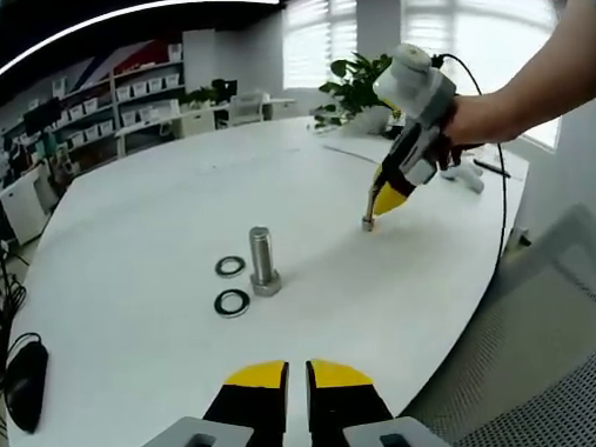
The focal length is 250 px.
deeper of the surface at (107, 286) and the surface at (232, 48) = the surface at (232, 48)
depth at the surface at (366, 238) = 326mm
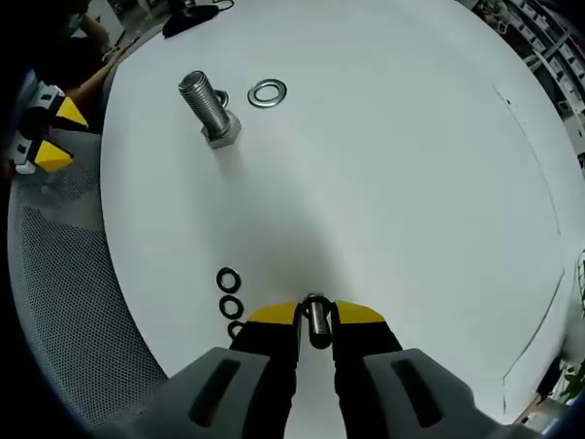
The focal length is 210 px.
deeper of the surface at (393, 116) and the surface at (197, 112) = the surface at (393, 116)
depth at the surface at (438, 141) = 145mm
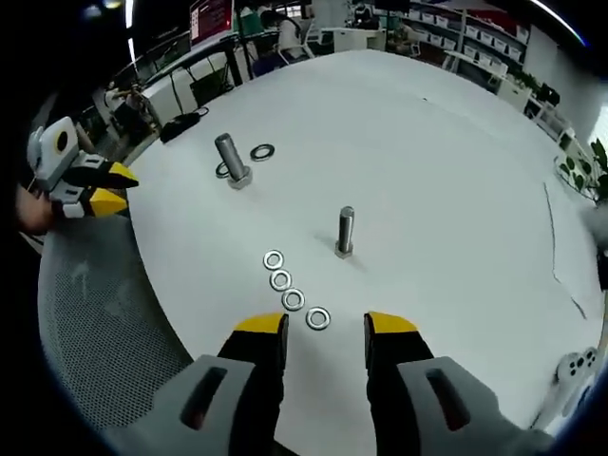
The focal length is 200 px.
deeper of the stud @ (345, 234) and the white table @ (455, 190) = the white table
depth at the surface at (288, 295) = 162mm
